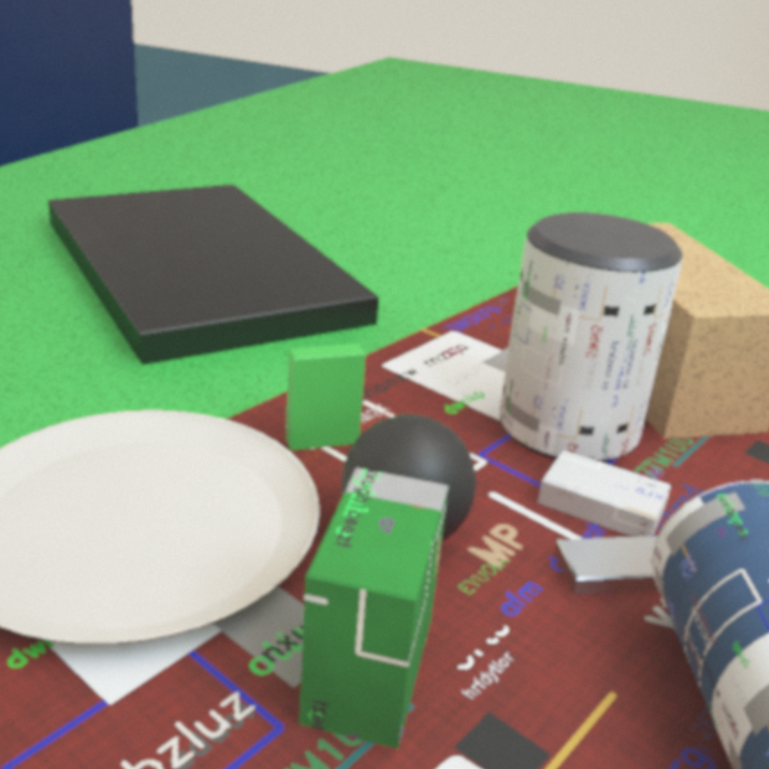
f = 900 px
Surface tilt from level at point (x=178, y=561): 0°
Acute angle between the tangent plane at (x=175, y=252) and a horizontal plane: 0°
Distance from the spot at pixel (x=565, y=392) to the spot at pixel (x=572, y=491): 50 millimeters
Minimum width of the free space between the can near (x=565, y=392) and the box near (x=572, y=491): 8 millimeters
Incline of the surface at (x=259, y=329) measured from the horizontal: 90°
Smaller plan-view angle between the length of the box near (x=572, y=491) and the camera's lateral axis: 28°
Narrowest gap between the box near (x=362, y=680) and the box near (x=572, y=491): 98 millimeters
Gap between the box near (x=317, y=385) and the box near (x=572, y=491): 94 millimeters
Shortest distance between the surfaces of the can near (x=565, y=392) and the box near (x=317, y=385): 78 millimeters
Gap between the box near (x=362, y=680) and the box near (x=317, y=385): 110 millimeters
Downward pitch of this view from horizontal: 29°
